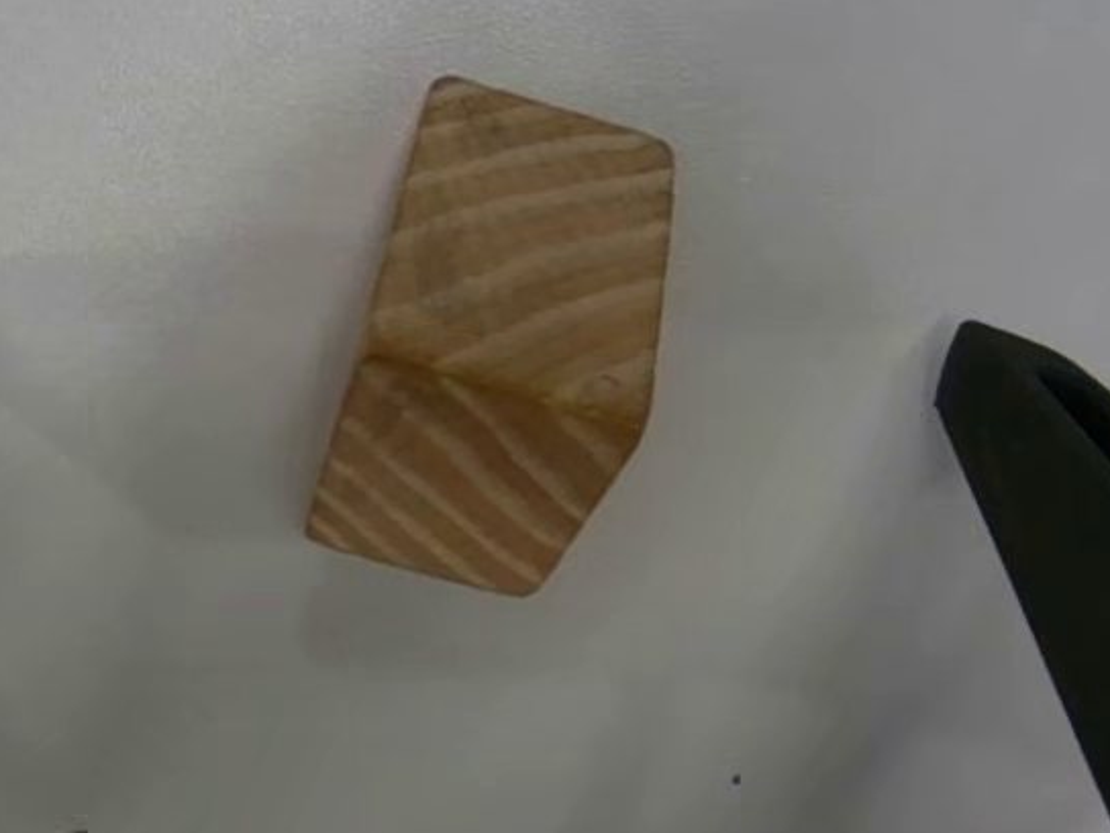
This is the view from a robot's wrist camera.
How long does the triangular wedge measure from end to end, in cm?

5

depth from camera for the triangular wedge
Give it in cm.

11

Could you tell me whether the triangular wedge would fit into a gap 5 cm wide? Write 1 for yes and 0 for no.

1

